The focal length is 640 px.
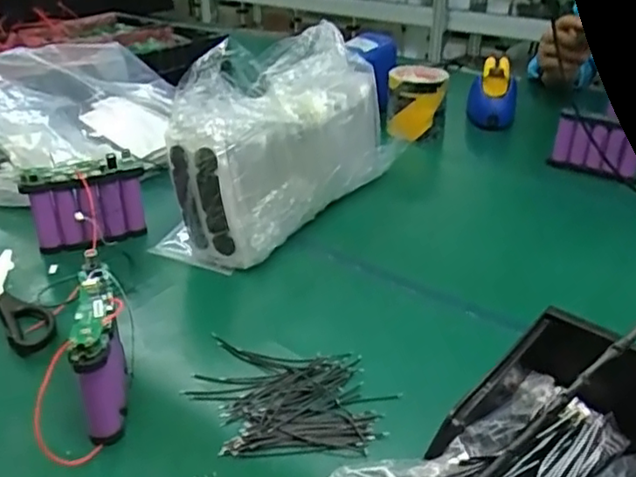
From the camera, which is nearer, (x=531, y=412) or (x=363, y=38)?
(x=531, y=412)

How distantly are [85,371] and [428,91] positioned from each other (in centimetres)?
68.9

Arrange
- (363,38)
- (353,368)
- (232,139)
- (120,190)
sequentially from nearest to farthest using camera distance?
1. (353,368)
2. (232,139)
3. (120,190)
4. (363,38)

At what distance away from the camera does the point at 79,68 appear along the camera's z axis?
3.154ft

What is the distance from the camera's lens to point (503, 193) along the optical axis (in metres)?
0.871

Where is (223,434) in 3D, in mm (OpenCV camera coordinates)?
(-68, 140, 455)

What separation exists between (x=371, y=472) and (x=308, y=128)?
1.363 ft

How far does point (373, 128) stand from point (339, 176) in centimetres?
9.1

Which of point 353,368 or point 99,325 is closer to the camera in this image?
point 99,325

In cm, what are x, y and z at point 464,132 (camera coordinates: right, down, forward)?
(24.7, -17.9, 107.6)

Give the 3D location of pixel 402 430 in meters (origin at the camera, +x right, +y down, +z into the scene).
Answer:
(0.061, 0.140, 0.464)

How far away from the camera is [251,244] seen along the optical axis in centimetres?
62.9

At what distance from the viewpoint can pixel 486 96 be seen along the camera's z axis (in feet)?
3.401

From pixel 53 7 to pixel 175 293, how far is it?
3.171 ft

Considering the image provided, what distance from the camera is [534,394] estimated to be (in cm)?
45.3

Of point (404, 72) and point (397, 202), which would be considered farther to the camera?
point (404, 72)

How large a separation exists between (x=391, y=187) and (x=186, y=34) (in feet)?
1.893

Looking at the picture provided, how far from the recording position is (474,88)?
1.077m

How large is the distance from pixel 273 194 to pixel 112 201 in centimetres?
17.5

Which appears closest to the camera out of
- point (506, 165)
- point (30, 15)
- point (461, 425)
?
point (461, 425)

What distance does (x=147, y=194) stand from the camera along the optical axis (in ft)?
2.717

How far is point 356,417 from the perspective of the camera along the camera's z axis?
0.473m

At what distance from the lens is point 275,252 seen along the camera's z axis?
683mm
